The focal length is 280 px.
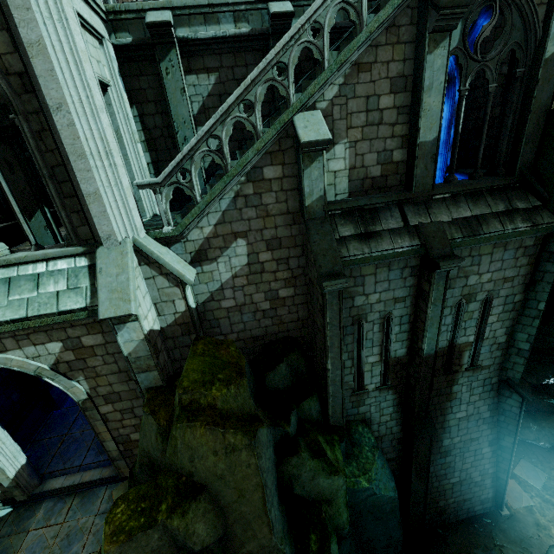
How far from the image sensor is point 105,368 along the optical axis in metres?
7.39

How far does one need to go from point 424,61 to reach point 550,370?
14.3 metres

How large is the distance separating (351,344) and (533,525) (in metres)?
13.5

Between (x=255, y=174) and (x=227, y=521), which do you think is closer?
(x=227, y=521)

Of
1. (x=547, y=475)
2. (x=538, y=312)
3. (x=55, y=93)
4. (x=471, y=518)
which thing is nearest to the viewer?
(x=55, y=93)

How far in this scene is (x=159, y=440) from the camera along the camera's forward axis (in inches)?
248

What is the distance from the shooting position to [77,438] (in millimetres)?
10445

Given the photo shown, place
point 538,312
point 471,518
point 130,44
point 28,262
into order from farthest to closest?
1. point 471,518
2. point 538,312
3. point 130,44
4. point 28,262

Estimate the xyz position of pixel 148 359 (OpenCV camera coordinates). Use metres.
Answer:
(-3.30, 2.12, 7.11)

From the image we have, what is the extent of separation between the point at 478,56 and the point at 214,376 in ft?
34.0

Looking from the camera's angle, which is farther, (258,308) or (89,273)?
(258,308)

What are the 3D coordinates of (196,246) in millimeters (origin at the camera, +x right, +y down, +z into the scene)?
(-2274, -873, 7867)

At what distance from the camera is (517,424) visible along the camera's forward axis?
1098cm

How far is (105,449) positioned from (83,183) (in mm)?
7731

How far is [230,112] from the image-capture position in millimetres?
6582

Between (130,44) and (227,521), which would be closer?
(227,521)

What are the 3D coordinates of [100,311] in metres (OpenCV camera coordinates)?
(-3.93, 0.76, 6.18)

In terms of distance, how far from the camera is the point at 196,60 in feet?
26.9

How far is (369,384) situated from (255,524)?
563 cm

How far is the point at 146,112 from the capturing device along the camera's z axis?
8508mm

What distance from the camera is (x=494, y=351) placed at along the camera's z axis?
33.0ft

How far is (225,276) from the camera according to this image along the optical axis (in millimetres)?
8359

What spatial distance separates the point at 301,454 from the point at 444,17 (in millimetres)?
10479
